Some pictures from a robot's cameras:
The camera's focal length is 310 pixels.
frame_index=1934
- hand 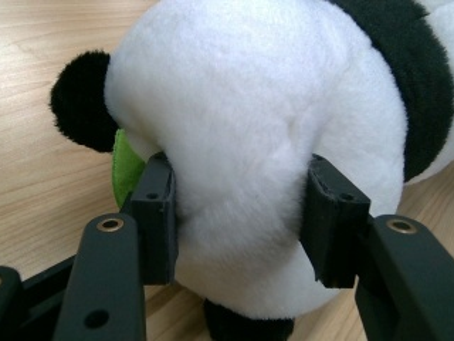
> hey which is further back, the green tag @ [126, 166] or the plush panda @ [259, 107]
The green tag
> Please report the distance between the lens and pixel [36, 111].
Approximately 6.9 inches
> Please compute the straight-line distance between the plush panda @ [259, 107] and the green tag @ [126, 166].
Approximately 2.0 inches
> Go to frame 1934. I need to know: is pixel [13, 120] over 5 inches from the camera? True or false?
True
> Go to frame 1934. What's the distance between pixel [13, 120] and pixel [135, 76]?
Approximately 4.9 inches
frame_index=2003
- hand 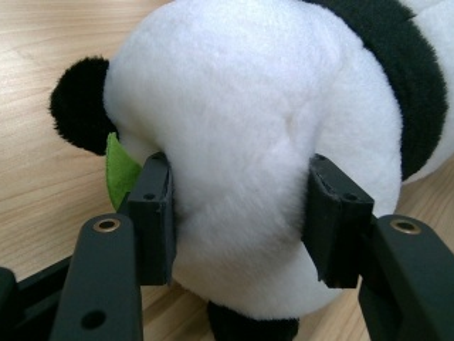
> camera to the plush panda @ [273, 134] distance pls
Approximately 3.3 inches
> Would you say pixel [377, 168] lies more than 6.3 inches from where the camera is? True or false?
False
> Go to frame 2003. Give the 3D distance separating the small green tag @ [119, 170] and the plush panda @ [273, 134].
Approximately 2.1 inches
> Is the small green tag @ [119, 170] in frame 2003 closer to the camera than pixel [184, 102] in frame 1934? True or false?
False
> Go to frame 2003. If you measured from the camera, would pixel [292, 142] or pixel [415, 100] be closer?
Pixel [292, 142]
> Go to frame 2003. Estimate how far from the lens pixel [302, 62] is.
Approximately 3.4 inches
